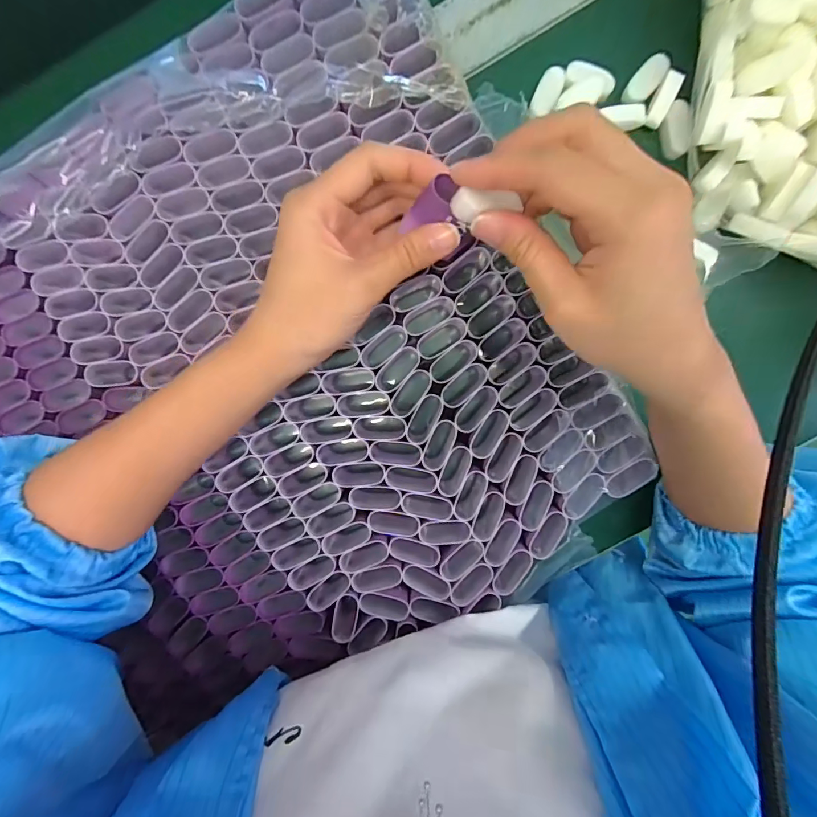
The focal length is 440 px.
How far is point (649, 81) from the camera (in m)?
0.29
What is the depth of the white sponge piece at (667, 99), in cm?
28.9
